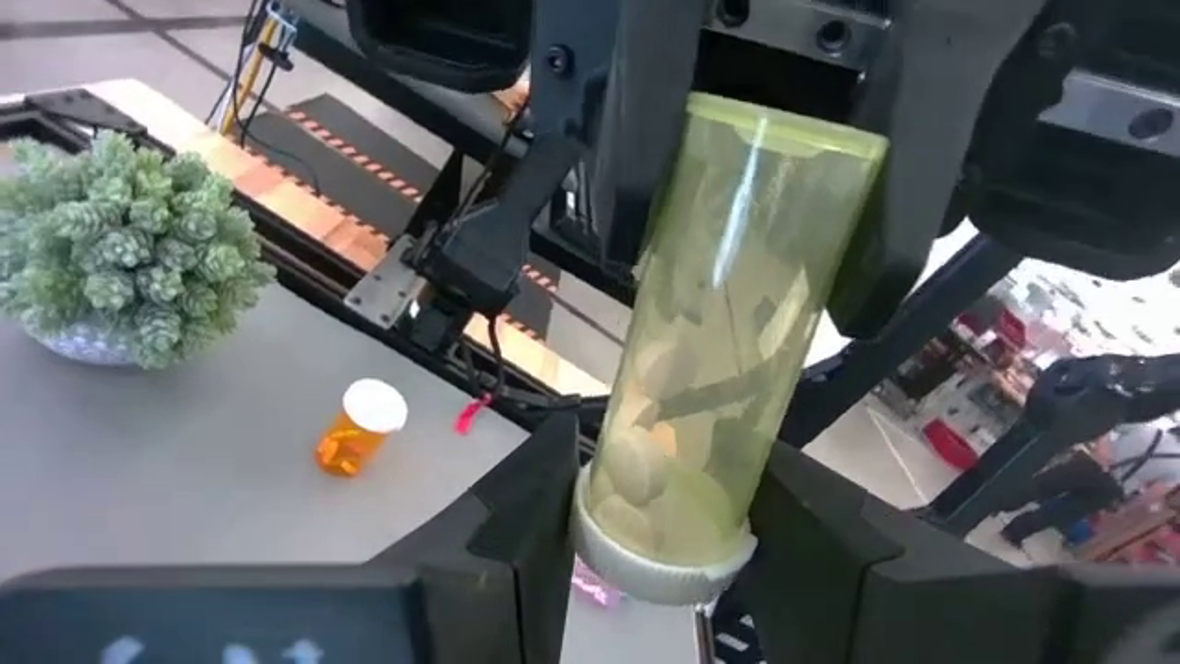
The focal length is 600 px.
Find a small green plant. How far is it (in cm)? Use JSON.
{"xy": [129, 242], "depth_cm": 32.2}
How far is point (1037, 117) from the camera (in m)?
0.116
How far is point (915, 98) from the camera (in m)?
0.072
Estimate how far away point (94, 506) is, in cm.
33.0
